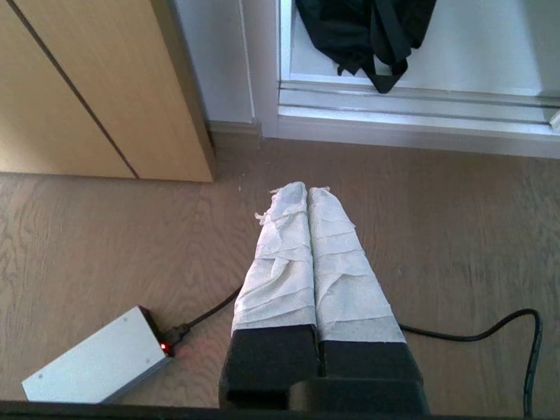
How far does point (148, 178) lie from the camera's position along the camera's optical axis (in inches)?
30.10

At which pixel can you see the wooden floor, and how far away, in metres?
(35,245), 0.735 metres

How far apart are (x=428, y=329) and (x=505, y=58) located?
1.935ft

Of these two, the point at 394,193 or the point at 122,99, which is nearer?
the point at 122,99

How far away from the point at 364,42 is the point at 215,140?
0.357 meters

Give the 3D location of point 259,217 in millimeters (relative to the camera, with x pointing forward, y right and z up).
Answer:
(755, -41, -16)

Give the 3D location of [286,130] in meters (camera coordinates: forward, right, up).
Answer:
(0.811, 0.014, 0.167)

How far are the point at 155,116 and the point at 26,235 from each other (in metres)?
0.409

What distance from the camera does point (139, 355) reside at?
23.79 inches

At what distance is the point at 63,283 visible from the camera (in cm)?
70.4

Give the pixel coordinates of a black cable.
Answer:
(483, 335)

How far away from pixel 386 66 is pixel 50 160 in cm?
68.2

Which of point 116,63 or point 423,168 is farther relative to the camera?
point 423,168

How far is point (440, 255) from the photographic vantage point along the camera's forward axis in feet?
2.396

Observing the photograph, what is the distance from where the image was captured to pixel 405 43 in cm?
74.4

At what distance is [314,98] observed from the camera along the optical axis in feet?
2.590

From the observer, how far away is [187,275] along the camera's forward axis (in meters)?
0.710

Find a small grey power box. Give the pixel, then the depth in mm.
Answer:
(94, 366), 596 mm

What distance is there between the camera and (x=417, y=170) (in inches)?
31.55
